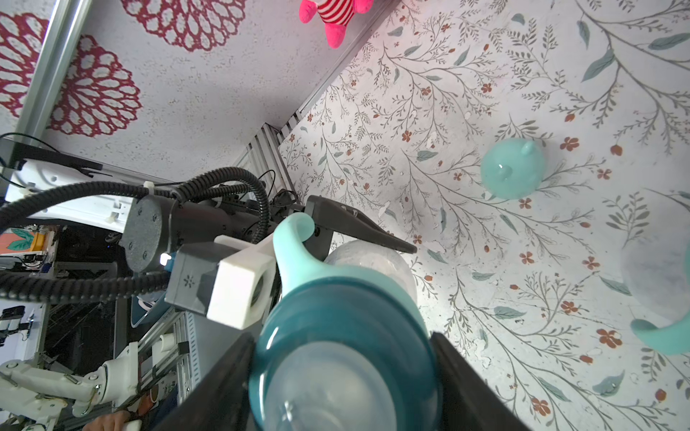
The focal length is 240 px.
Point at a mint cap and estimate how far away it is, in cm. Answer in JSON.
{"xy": [513, 170], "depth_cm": 27.3}
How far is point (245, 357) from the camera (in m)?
0.085
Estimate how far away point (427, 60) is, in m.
0.416
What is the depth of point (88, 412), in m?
0.705
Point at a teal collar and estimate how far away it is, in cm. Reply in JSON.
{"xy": [336, 310], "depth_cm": 7.6}
